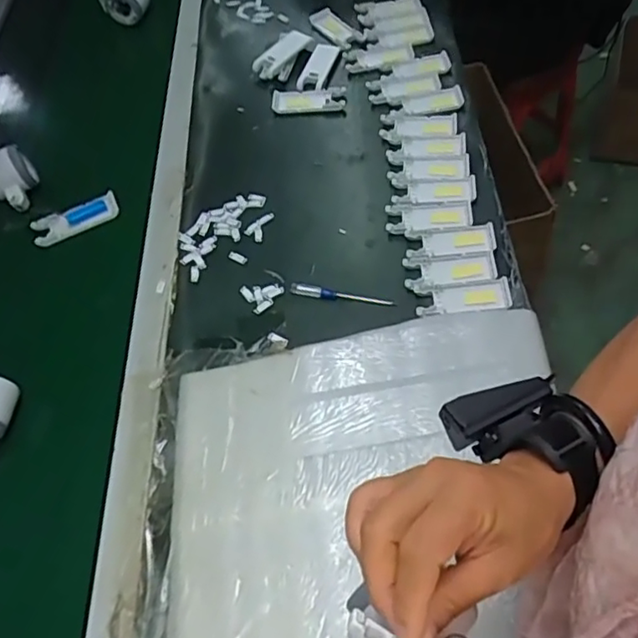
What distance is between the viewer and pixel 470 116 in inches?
31.23

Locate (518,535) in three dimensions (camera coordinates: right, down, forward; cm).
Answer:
(9.7, 10.5, 28.8)

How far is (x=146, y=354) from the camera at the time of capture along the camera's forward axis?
0.676 m

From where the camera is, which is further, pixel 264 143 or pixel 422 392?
pixel 264 143

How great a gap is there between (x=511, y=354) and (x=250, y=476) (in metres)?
0.290

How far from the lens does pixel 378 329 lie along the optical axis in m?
0.645

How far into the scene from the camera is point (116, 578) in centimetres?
56.6

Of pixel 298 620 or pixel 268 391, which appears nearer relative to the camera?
pixel 298 620

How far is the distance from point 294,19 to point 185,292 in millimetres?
515

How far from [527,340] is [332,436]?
0.227 m

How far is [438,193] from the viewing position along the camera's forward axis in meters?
0.736

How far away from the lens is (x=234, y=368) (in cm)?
64.8

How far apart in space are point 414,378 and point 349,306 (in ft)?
0.384

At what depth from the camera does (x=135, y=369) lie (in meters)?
0.670

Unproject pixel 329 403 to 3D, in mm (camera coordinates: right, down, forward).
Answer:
(11, 85, 613)

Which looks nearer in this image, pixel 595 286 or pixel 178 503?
pixel 178 503

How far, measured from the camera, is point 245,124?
83.5cm

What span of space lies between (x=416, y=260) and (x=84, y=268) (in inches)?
16.38

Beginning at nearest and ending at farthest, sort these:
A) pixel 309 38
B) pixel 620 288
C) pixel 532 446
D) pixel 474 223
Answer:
1. pixel 532 446
2. pixel 474 223
3. pixel 309 38
4. pixel 620 288

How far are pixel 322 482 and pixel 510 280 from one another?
30.0cm

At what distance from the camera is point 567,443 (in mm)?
333

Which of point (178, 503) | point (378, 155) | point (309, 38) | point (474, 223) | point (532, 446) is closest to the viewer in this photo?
point (532, 446)

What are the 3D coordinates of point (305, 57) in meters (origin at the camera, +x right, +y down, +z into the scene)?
(-0.020, -0.396, 0.881)
